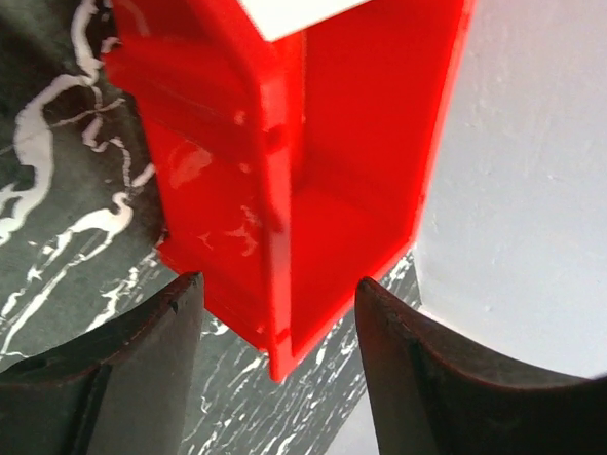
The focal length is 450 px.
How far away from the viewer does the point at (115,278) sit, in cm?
I'd estimate 19.6 centimetres.
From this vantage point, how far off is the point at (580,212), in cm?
Close to 31.6 centimetres.
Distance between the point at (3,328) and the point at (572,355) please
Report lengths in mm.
I'd say 628 millimetres.
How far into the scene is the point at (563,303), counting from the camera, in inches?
That's 18.2 inches.
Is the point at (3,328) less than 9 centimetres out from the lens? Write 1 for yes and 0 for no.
0
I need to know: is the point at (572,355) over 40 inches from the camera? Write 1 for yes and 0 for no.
0
